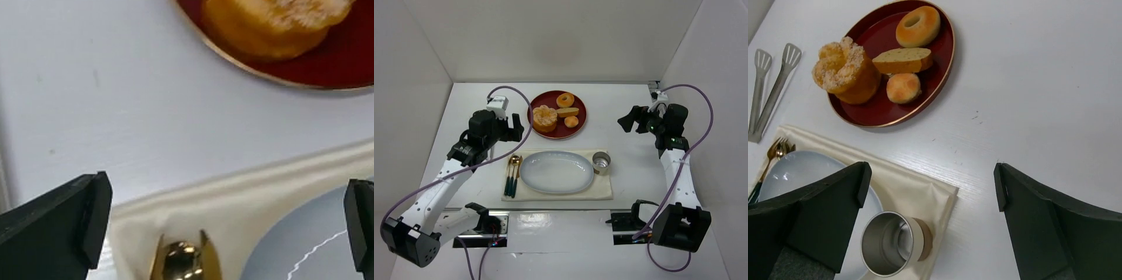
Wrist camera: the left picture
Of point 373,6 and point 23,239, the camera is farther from point 373,6.
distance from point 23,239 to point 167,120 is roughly 283 millimeters
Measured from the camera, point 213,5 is 356 millimeters away.
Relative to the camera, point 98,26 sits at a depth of 402 millimeters.
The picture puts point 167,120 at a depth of 385 millimeters.
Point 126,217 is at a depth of 356 millimeters.
